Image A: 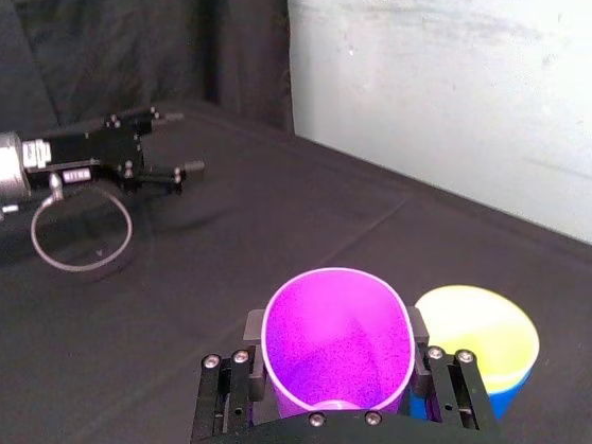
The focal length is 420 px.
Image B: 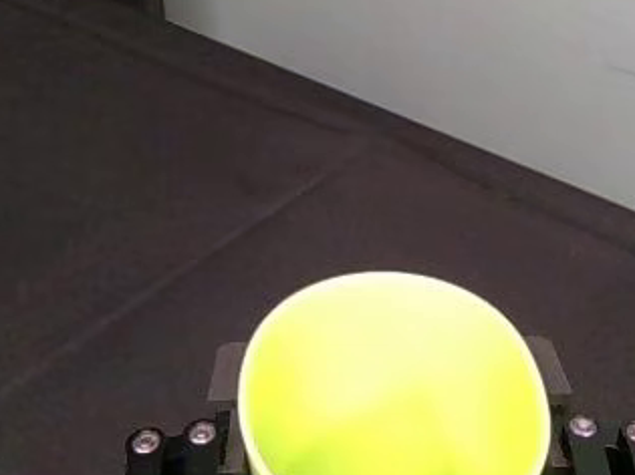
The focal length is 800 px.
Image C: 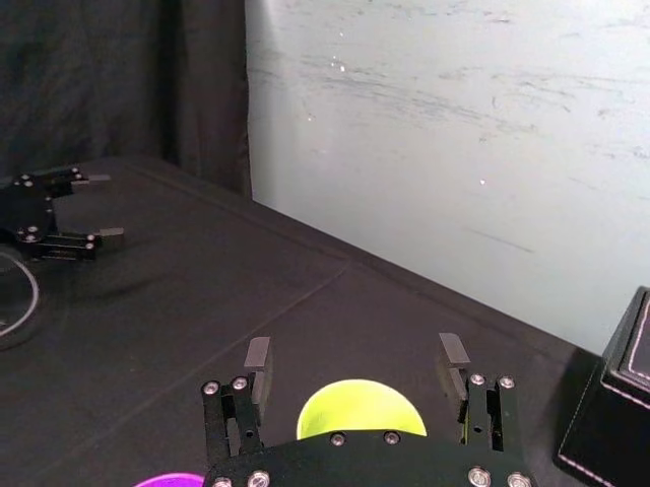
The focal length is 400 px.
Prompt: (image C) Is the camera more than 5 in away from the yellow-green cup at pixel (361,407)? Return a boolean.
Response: true

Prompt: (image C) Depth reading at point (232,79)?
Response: approximately 32.0 in

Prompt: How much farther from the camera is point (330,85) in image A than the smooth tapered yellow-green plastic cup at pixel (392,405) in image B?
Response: 30.0 in

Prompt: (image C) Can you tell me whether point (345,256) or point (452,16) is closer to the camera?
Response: point (345,256)

